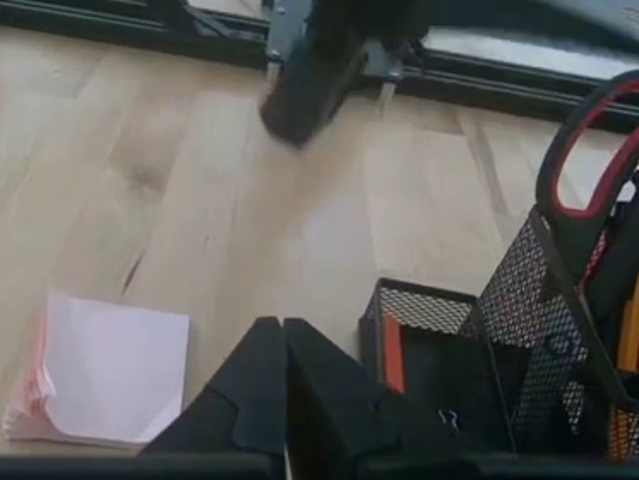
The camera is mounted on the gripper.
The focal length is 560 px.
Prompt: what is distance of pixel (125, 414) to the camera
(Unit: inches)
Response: around 9.4 inches

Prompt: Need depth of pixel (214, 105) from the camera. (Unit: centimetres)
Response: around 46.4 centimetres

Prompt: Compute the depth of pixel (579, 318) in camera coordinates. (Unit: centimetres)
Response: around 21.9 centimetres

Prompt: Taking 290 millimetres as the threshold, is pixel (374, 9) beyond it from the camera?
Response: no

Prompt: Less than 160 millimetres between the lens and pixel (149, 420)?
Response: no

